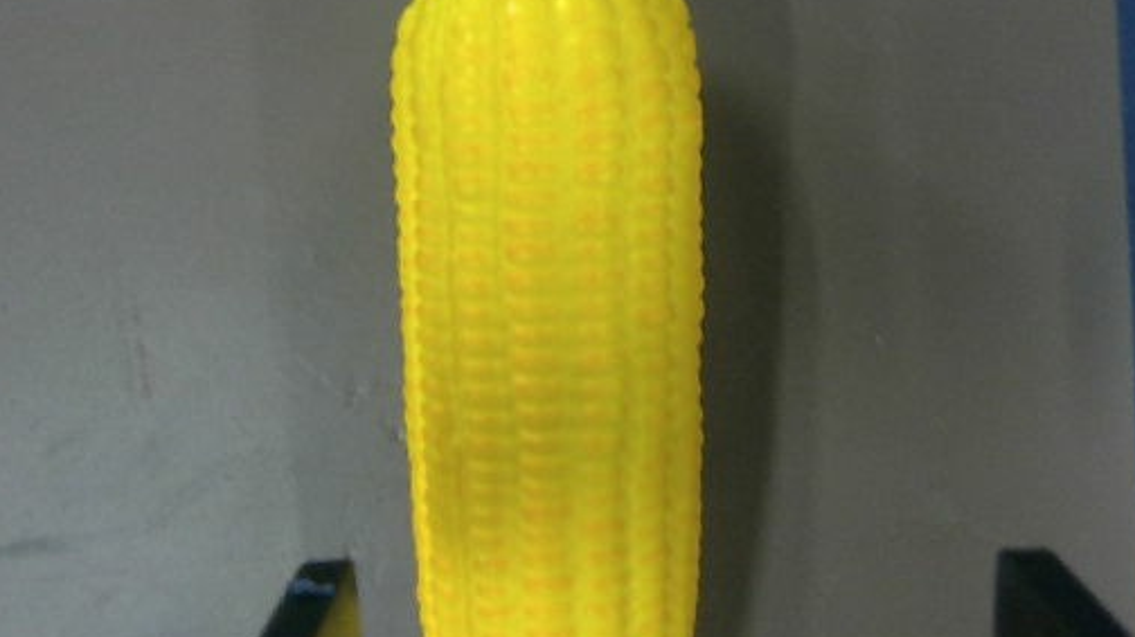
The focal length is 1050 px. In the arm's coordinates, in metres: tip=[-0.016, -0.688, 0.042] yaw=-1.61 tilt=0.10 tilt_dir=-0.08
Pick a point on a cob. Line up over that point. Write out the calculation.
Cob: at (546, 338)
Going straight down, the gripper lands at: (670, 580)
Error right in the image ≈ -0.018 m
Error up in the image ≈ 0.038 m
Image right, in the arm's axes = (cos(yaw), sin(yaw)) = (cos(-1.61), sin(-1.61)) = (-0.039, -0.999)
Image up, in the arm's axes = (-sin(yaw), cos(yaw)) = (0.999, -0.039)
Move = error right × image right + error up × image up = -0.018 × (-0.039, -0.999) + 0.038 × (0.999, -0.039) = (0.039, 0.016) m
Target = tip + move = (-0.016, -0.688) + (0.039, 0.016) = (0.023, -0.672) m
Distance to move = √(0.039² + 0.016²) = 0.042 m
Lined up before the move (within 0.02 m)? 0.042 ≥ 0.02, so no
